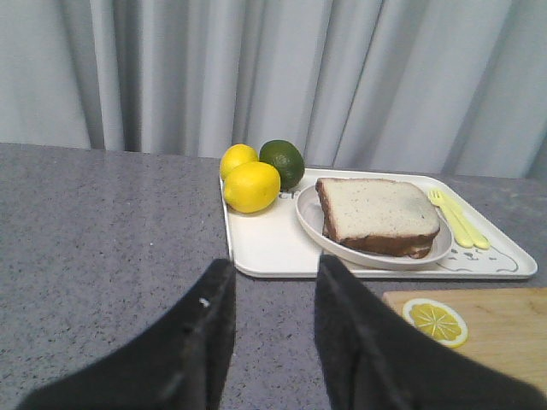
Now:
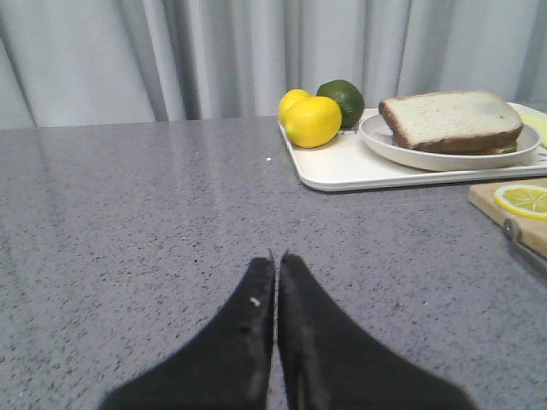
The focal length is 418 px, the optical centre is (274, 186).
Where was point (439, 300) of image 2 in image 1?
out of view
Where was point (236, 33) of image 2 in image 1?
[187, 72]
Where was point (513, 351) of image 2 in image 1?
out of view
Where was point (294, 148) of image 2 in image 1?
[230, 212]
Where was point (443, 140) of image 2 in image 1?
[367, 236]
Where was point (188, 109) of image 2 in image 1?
[127, 139]
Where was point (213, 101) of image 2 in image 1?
[155, 135]
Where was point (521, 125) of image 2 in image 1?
[438, 228]
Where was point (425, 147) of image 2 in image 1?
[351, 242]
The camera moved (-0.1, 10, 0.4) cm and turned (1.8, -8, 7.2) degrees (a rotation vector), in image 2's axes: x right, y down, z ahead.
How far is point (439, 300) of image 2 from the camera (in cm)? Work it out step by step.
In image 1: out of view, so can't triangulate
Depth ≈ 27.1 cm
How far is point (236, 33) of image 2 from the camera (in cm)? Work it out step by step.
In image 1: (187, 72)
Lens distortion: small
Corrected for the turn = (187, 72) rotated by (-1.8, 8, -7.2) degrees = (235, 96)
Parallax in y = 96 - 33 = 63 px
Pixels from centre = 96 - 186 = -90 px
Depth = (focal length · move down - pixels from centre · move ahead) / parallax = (418 · 10 - (-90) · 0.4) / 63 = (4180 - (-36)) / 63 = 4216 / 63 = 66.9 cm
